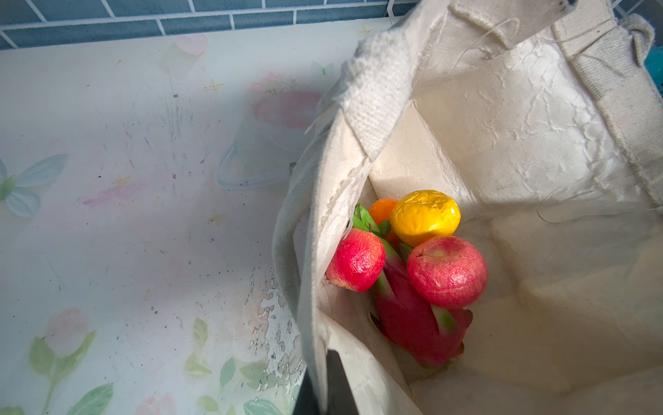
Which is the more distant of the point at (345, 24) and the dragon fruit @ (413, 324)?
My answer is the point at (345, 24).

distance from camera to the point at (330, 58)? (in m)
The camera is 0.446 meters from the point at (330, 58).

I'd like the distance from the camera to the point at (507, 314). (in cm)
The camera is 25.4 centimeters from the point at (507, 314).

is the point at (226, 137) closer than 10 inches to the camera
Nope.

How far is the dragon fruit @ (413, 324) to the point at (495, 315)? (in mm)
My estimate is 124 millimeters.

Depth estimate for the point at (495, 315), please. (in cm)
Somewhere near 25.7 centimeters.

